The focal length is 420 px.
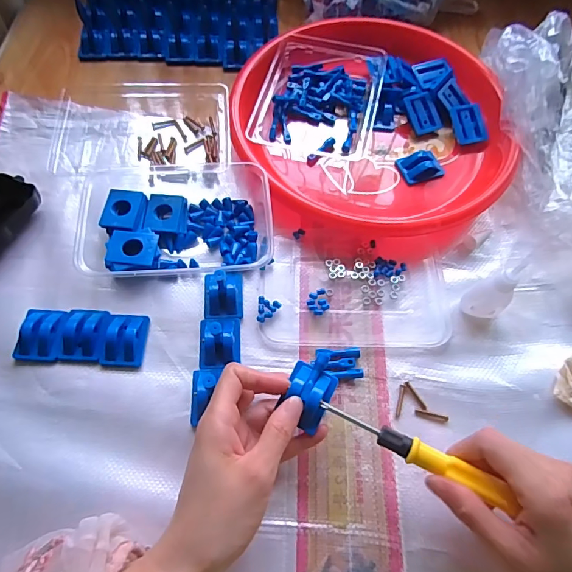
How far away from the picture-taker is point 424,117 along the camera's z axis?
472 mm

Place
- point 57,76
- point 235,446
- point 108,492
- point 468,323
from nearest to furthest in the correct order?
point 235,446 → point 108,492 → point 468,323 → point 57,76

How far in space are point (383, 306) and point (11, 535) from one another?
329 mm

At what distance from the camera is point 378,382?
35.3 cm

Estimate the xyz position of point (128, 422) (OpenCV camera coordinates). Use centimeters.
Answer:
(-12.2, 10.6, 32.8)

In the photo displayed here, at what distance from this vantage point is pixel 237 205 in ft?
1.372

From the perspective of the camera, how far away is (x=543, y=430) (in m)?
0.337

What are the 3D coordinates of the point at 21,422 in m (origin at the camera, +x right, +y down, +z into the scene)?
(-0.202, 0.104, 0.323)

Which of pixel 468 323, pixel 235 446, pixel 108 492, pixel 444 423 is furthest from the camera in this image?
pixel 468 323

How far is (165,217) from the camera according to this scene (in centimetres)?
40.2

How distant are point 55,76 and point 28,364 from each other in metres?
0.356

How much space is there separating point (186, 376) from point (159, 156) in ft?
0.800

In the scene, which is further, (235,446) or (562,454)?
(562,454)

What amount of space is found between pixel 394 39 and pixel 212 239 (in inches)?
14.09

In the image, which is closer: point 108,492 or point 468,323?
point 108,492

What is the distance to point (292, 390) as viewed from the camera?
30.1cm

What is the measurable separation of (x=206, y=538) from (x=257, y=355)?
14.8cm

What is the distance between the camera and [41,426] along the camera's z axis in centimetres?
32.3

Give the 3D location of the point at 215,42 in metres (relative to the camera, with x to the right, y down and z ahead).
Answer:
(-0.087, -0.300, 0.521)

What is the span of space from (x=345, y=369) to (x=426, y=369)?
7.0cm

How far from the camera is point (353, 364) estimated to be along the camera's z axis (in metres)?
0.352

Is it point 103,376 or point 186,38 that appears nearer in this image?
point 103,376

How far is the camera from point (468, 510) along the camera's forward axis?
26.0cm
